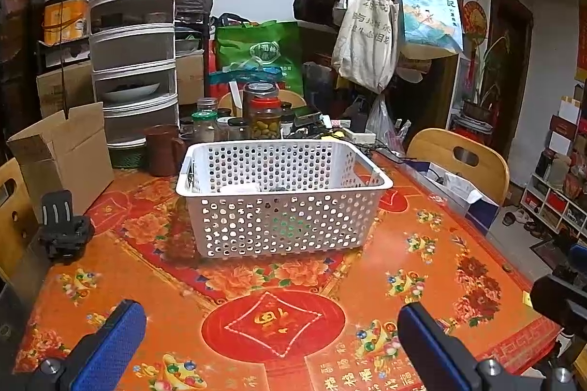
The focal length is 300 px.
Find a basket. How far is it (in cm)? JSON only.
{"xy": [318, 197], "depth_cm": 39.1}
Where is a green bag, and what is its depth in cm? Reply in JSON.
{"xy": [267, 45], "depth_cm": 115.2}
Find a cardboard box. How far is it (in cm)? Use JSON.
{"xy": [60, 152], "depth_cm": 44.0}
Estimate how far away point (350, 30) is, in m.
0.906
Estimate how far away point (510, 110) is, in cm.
226.9
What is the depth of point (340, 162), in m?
0.578
